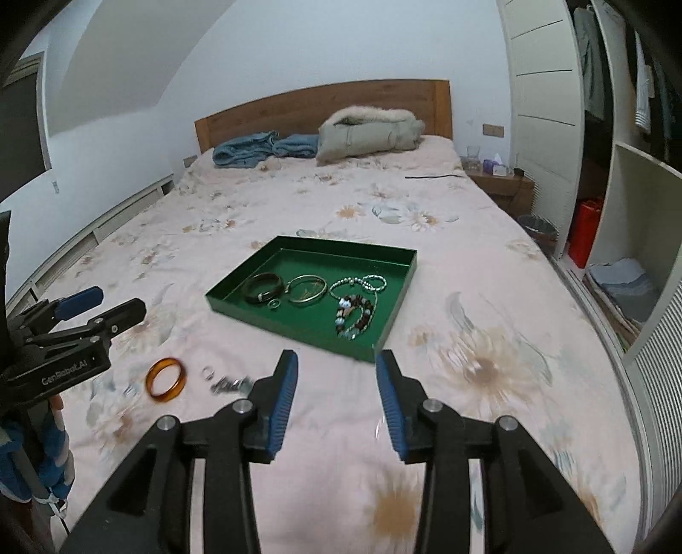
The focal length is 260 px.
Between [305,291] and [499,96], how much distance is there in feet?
6.06

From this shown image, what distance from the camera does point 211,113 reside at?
1508mm

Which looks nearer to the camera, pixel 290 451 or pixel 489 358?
pixel 290 451

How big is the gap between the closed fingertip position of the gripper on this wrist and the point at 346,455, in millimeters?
150

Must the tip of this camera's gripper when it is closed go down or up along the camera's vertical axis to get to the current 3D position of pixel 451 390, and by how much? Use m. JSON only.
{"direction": "down", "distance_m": 0.074}

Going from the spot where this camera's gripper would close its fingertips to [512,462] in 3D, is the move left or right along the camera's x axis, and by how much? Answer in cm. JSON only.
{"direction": "right", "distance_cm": 4.7}

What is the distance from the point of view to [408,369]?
0.917ft

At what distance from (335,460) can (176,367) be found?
0.850 ft

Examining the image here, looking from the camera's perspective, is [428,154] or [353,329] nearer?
[353,329]

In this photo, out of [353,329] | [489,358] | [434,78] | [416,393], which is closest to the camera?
[416,393]

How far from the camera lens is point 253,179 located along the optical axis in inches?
48.54

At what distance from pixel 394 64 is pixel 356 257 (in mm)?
1537

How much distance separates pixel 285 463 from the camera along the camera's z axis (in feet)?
0.69

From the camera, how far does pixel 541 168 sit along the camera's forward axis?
1050 millimetres

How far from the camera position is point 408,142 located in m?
1.08

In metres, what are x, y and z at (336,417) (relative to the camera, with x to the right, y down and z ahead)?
(-0.001, 0.135, 0.249)

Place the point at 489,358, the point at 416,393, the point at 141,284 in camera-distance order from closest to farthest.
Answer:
the point at 416,393
the point at 489,358
the point at 141,284

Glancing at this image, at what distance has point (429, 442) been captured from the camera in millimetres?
66

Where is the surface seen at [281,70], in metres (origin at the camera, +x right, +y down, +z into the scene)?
(-0.381, -1.461, 1.284)

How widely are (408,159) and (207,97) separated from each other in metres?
1.62

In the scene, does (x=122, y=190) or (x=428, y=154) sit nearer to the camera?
(x=428, y=154)

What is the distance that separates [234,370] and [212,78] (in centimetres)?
212.9

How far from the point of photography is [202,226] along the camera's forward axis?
0.77 m

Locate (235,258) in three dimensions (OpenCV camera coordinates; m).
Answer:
(-0.226, -0.064, 0.549)

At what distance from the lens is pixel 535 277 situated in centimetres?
36.6

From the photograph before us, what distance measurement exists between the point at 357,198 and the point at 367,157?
54.2 centimetres

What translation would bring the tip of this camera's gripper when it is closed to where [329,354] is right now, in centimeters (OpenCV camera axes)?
(-1.1, 4.7, 18.8)
